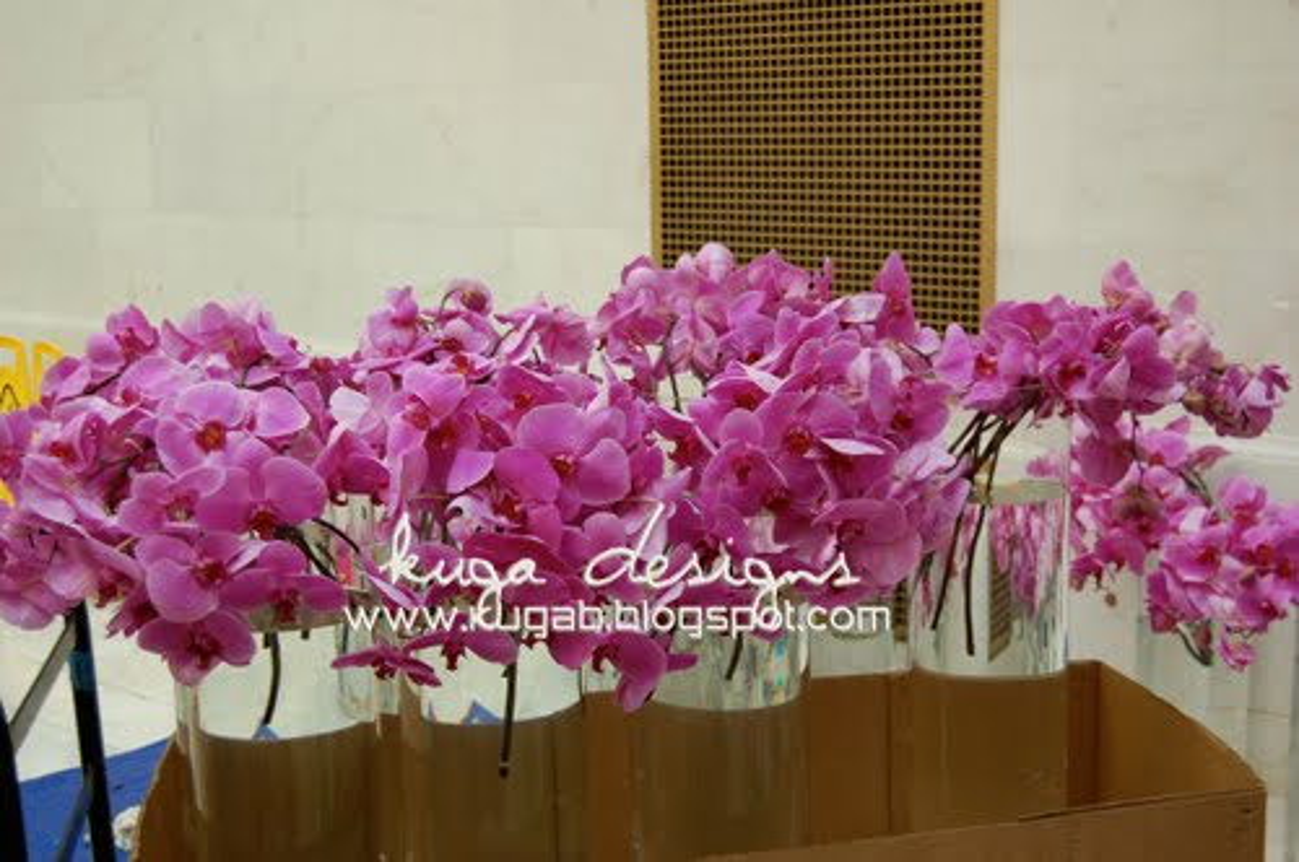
Q: What length does the orchid flower cluster seen at [505, 479] have (cm)? Number only.
A: 30
Q: For a two-finger grasp, how wide is the clear glass vase seen at [996, 645] (cm)? Number only.
A: 12
Q: How far into the scene is the clear glass vase seen at [996, 645], counting from the camera (cm)? Number only.
A: 208
